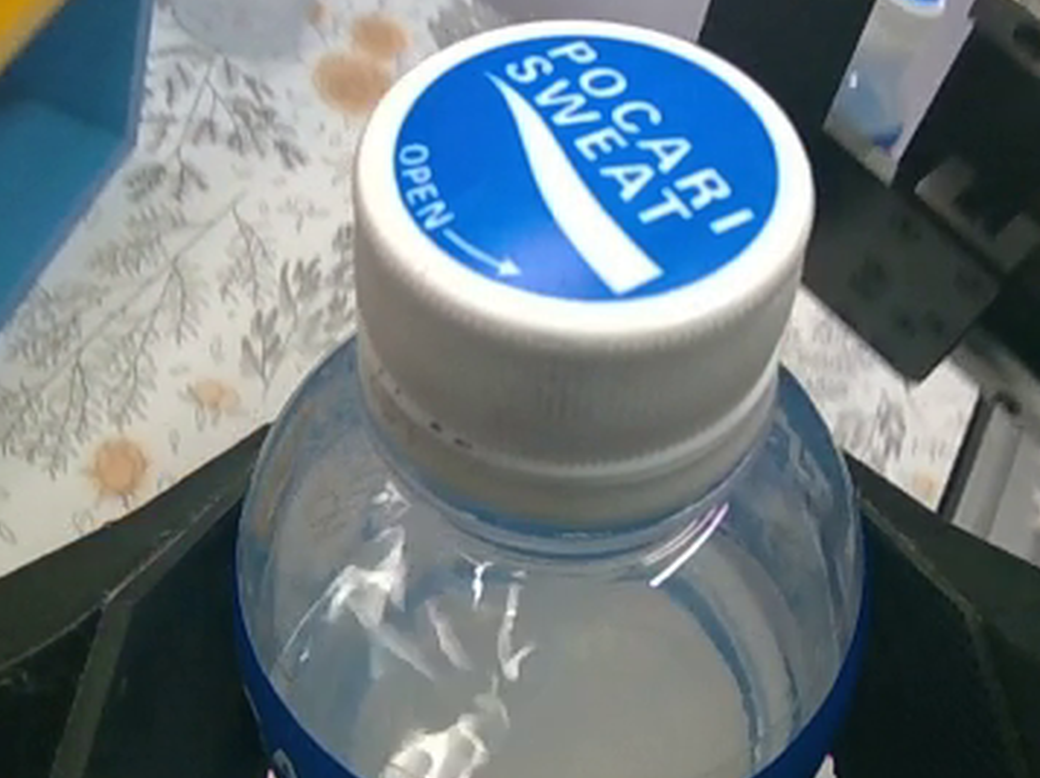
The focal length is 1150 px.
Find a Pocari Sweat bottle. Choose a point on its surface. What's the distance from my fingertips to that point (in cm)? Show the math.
Where the fingertips would meet: pixel (543, 458), depth ≈ 14.9 cm
Pocari Sweat bottle: pixel (554, 555), depth ≈ 8.6 cm
Ahead = object depth − fingertip depth = 8.6 − 14.9 = -6.3 cm
Right of the fingertips ≈ 0.1 cm
Down from the fingertips ≈ 0.0 cm
Straight-line distance = √(ahead² + right² + down²) = √((-6.3)² + 0.1² + 0.0²) = 6.3 cm
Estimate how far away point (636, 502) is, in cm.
8.0
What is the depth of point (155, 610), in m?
0.094
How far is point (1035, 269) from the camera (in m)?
0.187
